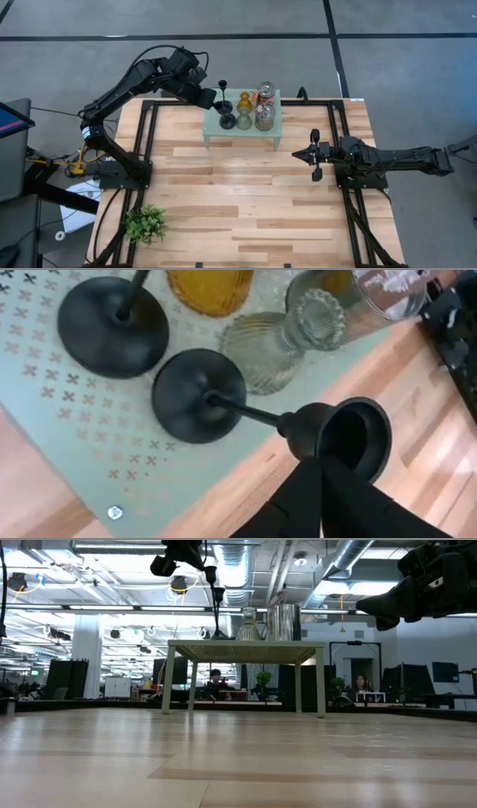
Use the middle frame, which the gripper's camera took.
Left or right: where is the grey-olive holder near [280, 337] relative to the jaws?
left
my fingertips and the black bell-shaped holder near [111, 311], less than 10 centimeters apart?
no
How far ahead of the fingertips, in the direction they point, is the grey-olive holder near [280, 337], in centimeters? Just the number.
16
